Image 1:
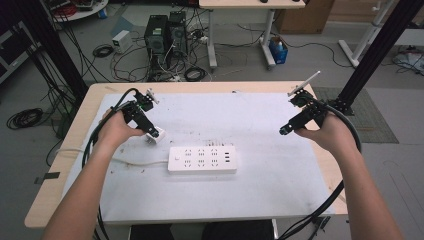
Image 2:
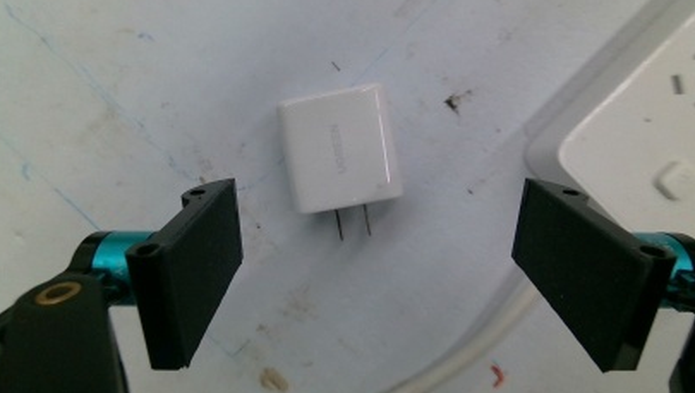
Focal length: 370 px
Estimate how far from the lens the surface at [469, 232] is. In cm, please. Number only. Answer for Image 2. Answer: 17.9
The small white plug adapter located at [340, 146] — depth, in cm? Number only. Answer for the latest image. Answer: 15.3
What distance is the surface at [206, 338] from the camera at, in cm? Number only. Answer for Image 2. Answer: 18.6
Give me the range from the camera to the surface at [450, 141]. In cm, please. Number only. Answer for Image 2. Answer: 17.8
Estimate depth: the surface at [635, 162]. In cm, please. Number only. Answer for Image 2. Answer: 14.6
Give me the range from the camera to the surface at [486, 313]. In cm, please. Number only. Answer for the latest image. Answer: 18.1
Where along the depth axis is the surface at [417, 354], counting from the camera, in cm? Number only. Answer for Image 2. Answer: 18.3
